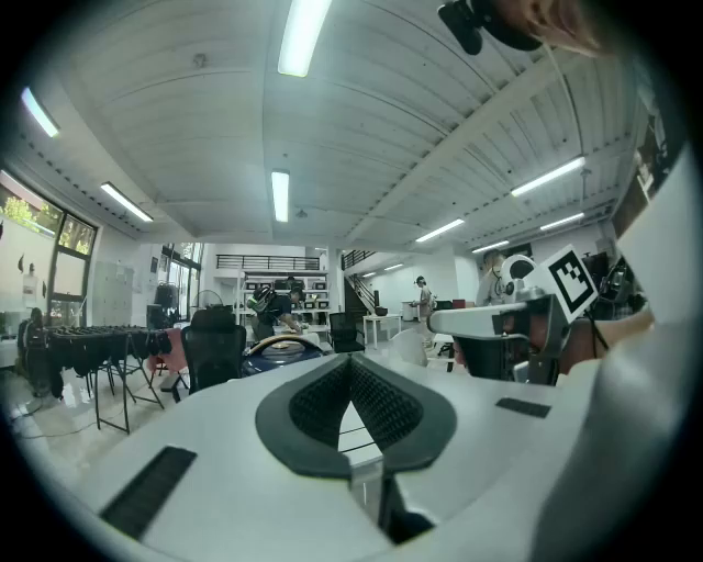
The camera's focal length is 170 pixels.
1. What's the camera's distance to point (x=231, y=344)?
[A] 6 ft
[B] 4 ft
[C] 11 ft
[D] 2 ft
[B]
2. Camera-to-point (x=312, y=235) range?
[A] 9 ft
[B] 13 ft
[B]
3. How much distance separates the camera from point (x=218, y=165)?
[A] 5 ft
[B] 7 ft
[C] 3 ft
[A]
